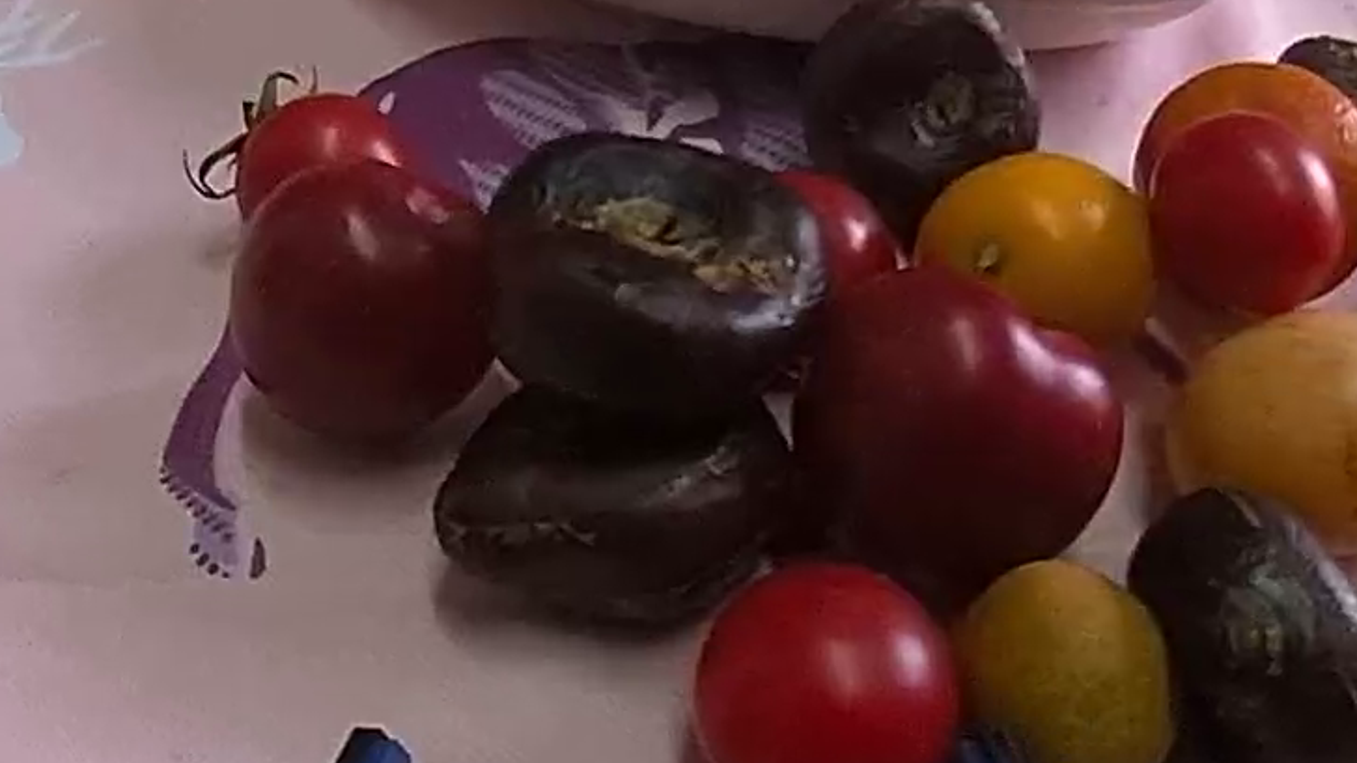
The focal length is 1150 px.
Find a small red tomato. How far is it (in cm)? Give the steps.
Pixel: (825, 698)
Opposite edges: (690, 679), (960, 727)
Apparent size = sqrt((960 - 690)^2 + (727 - 679)^2) = 274 px
Physical size ≈ 3.0 cm
Depth = focal length * physical size / apparent size = 1150 * 3.0 / 274 = 12.6 cm
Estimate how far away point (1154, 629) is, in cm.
12.1
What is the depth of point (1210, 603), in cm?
11.4
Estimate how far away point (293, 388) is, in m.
0.149
